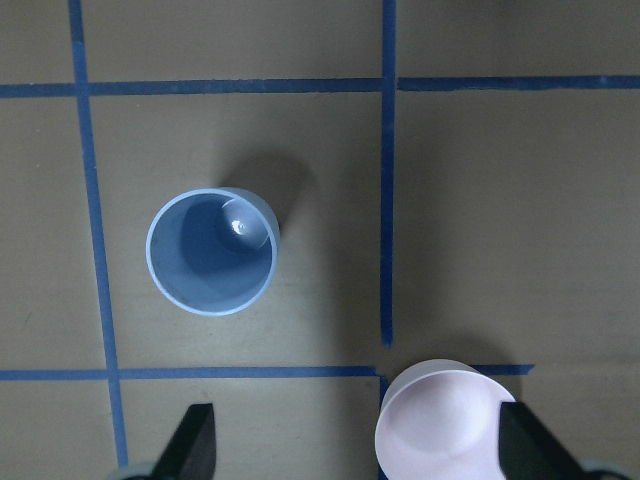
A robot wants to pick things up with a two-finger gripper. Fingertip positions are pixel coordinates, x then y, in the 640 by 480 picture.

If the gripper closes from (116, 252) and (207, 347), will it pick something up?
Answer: No

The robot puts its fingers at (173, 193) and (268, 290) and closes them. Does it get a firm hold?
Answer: Yes

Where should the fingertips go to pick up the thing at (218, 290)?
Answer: [[168, 198], [265, 293]]

